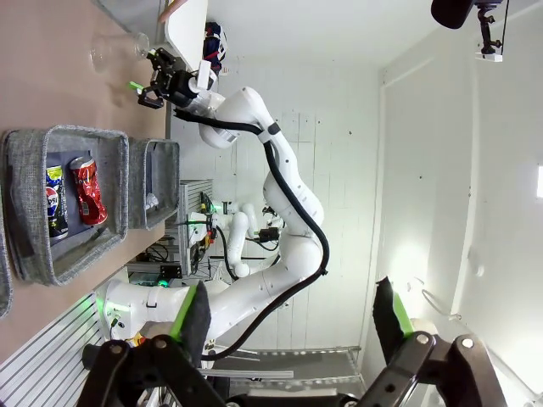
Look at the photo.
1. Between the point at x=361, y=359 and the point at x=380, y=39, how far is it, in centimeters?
388.8 centimeters
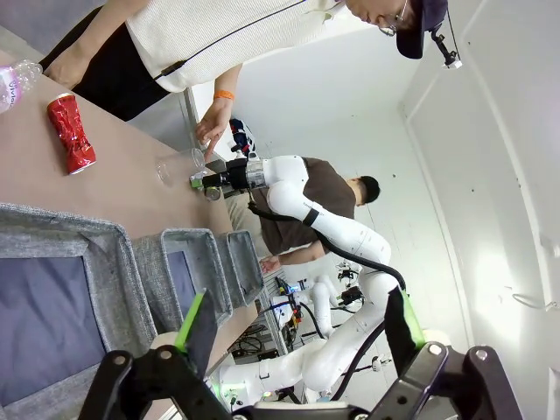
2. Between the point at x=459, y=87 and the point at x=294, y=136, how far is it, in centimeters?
204.9 centimeters
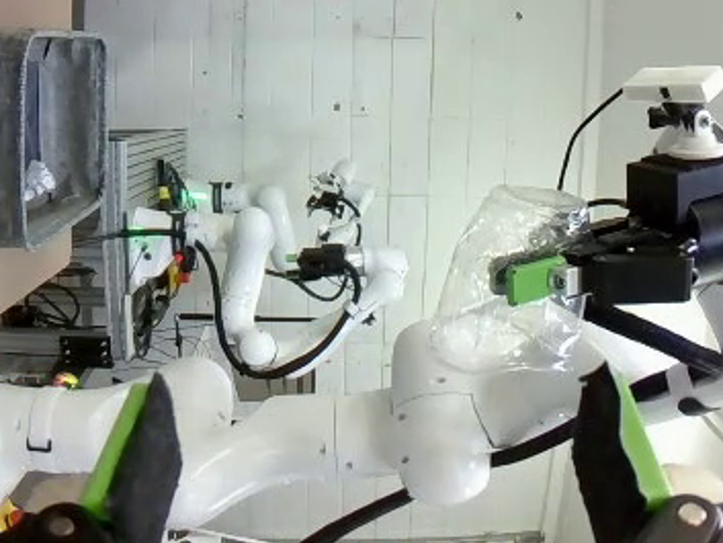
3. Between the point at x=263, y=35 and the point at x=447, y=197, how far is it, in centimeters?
118.2 centimeters
